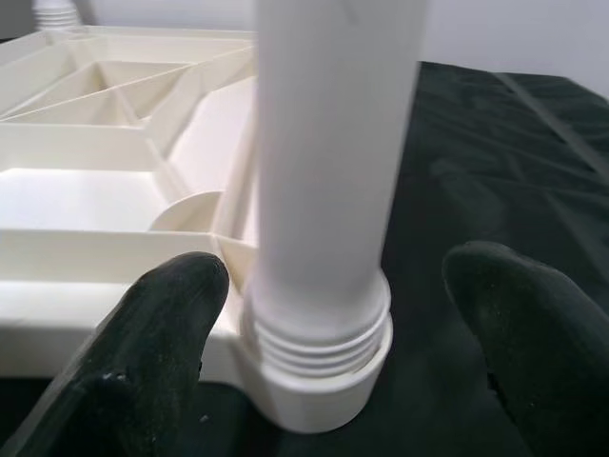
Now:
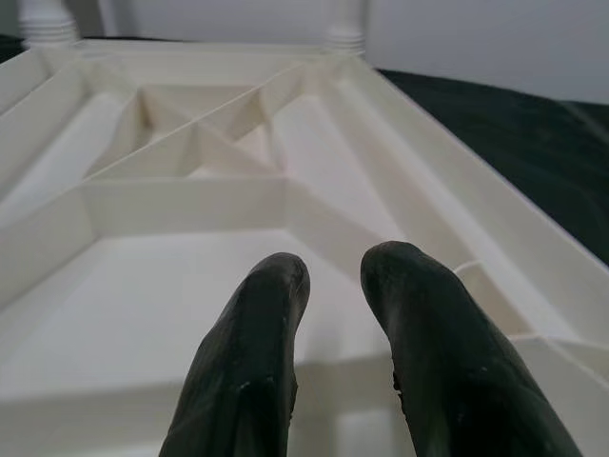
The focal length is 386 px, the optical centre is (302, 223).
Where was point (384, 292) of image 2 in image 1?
on the gripper
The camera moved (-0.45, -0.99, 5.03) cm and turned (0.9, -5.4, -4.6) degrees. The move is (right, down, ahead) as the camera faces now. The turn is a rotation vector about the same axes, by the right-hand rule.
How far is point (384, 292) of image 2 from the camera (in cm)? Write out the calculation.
In image 1: it moves with the camera, so can't triangulate
Estimated depth ≈ 8.5 cm
